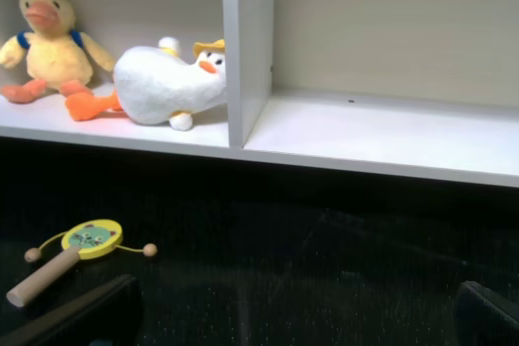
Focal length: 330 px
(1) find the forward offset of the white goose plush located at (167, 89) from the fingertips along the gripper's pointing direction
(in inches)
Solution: Still 9.9 inches.
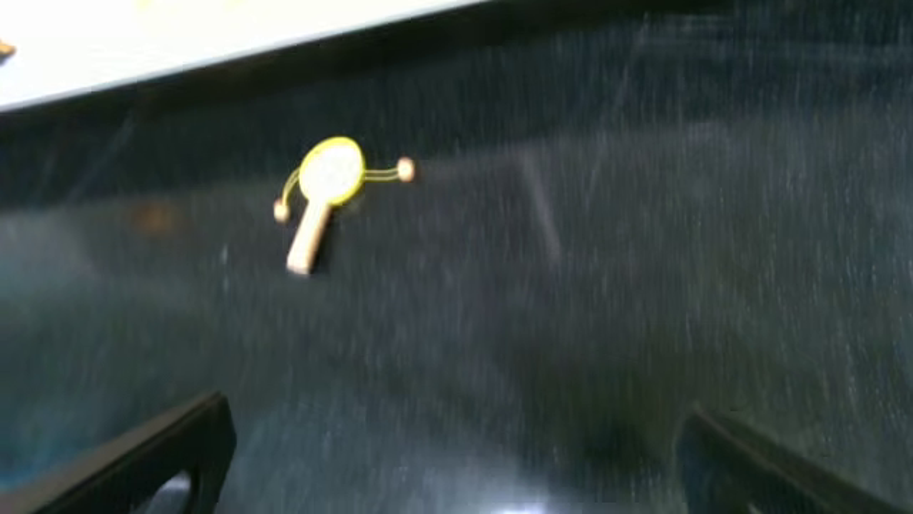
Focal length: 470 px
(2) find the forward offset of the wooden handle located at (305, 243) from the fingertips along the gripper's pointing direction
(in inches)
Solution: Still 8.3 inches.
